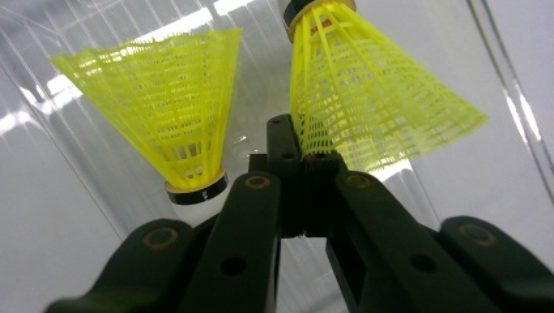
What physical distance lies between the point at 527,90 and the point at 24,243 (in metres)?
0.37

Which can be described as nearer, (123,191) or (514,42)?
(123,191)

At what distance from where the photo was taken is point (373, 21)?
197 millimetres

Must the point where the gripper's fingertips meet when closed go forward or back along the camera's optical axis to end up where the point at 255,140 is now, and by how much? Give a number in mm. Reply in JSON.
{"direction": "forward", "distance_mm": 67}

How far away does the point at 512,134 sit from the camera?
0.22 m

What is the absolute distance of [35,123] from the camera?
158mm

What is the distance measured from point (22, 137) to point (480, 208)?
290mm

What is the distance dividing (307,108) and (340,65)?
0.73 inches

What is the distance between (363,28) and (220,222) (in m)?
0.09

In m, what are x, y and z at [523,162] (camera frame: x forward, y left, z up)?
(0.219, -0.191, -0.004)

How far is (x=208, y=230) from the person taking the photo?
72 millimetres

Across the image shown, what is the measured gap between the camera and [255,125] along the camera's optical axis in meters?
0.17

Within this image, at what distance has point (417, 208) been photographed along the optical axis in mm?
180

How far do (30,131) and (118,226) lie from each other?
72 mm

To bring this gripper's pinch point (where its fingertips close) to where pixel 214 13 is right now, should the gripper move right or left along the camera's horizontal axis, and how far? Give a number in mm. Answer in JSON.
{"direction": "left", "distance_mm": 41}

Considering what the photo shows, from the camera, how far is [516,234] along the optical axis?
0.666ft

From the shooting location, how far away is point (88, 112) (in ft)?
0.53

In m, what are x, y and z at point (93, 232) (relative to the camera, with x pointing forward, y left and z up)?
(0.164, 0.107, -0.044)

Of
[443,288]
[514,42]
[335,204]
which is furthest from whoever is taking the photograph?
[514,42]

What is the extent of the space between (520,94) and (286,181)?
251mm

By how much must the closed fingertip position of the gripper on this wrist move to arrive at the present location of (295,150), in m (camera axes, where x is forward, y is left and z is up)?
(-0.011, -0.002, -0.003)

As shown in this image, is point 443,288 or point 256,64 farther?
point 256,64

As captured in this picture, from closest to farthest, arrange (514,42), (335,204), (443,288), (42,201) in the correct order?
(443,288)
(335,204)
(42,201)
(514,42)

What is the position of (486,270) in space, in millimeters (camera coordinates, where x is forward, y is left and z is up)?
(54, -40, -22)

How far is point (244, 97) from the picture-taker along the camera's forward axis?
6.73 inches

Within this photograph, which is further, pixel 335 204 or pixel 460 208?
pixel 460 208

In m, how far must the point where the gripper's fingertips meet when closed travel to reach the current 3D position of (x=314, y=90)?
0.02
